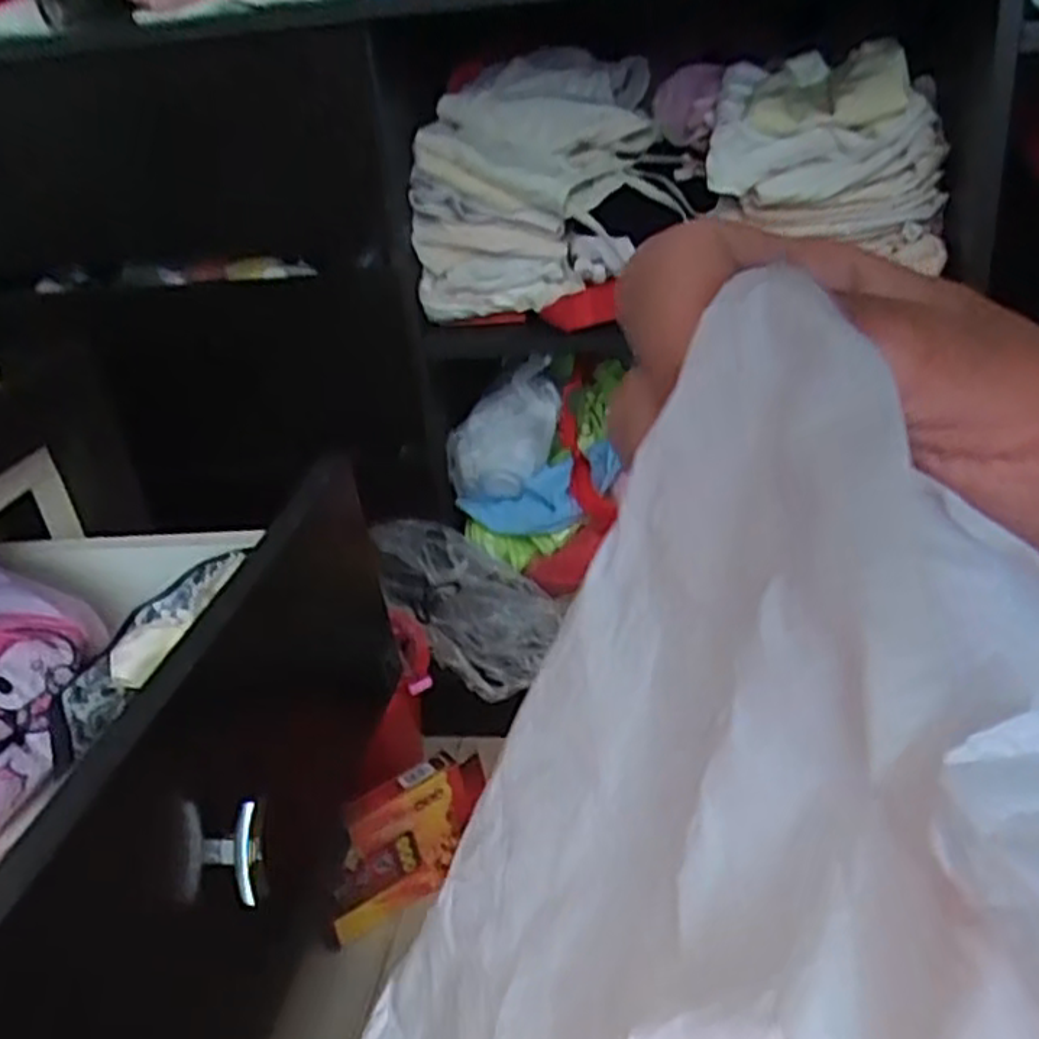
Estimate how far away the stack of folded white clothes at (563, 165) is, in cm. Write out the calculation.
Edge pixels: (410, 208), (691, 209)
Real size ≈ 25.8 cm
Size in the image = √((691 - 410)² + (209 - 208)²) = 281 px
Focal length ≈ 920 px
Depth = focal length × real size / size in the image = 920 × 25.8 / 281 = 84.5 cm
